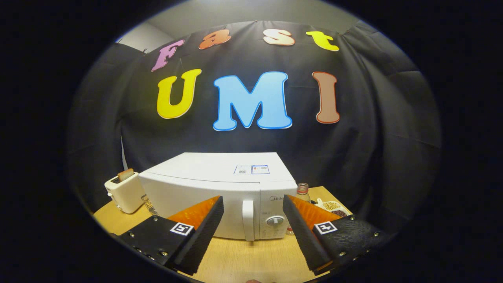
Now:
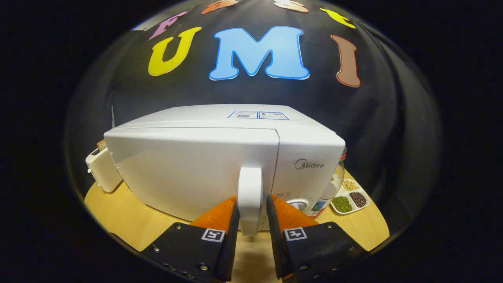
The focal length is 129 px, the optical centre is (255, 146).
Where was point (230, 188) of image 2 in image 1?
[239, 211]
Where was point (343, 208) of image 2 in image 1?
hidden
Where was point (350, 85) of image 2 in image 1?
[329, 123]
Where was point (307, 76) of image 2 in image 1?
[290, 124]
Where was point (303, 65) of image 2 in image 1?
[287, 115]
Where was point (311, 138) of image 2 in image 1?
[278, 186]
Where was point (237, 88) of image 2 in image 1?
[236, 137]
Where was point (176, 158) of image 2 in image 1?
[209, 196]
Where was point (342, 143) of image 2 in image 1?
[296, 185]
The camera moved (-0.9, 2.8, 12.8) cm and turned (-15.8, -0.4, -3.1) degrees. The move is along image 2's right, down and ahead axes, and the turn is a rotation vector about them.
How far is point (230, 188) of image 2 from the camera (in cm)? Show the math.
Match in image 1: (239, 211)
Lens distortion: too large to triangulate
Depth: about 12.9 cm
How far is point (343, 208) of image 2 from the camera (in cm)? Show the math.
Match in image 1: hidden, so can't triangulate
Depth: about 24.7 cm
